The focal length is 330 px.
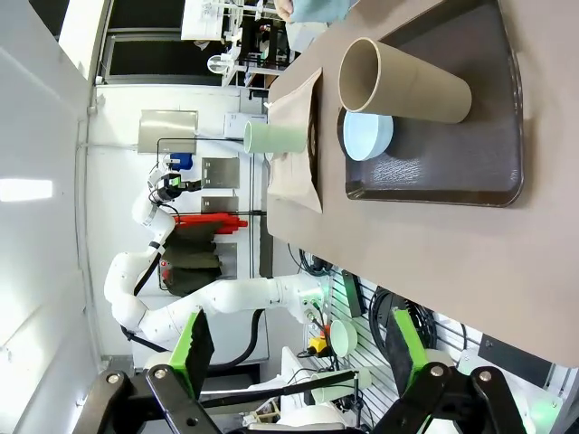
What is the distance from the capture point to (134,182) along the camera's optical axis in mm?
3931

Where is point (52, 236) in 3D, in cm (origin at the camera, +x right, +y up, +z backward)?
(-254.2, -12.6, -281.3)

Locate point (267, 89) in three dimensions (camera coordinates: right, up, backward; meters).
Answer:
(-0.296, 1.510, -3.468)

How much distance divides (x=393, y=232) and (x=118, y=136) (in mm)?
4244

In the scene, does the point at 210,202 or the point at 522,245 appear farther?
the point at 210,202

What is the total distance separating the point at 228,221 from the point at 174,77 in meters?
2.098

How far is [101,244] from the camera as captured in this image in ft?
12.783

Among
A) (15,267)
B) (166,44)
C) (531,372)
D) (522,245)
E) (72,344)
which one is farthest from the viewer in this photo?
(166,44)

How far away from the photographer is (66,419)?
2406 millimetres

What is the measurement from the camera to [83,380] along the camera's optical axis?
3131 mm

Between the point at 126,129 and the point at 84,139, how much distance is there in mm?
591

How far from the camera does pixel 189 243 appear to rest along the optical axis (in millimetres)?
4118

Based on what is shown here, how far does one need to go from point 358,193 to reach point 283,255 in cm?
330.9

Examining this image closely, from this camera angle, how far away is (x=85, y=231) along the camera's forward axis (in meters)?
3.773

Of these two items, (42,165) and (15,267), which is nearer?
(15,267)

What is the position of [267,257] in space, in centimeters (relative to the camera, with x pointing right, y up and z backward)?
(-36.6, -45.4, -452.4)

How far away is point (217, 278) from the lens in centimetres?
436.3

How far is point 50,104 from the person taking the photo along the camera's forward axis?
257.6cm

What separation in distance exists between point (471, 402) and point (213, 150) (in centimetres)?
438.7

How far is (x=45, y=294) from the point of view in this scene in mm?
2548

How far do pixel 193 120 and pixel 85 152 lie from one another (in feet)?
4.972

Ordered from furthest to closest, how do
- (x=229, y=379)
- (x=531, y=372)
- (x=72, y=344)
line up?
1. (x=229, y=379)
2. (x=72, y=344)
3. (x=531, y=372)

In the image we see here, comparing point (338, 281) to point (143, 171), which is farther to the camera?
point (143, 171)
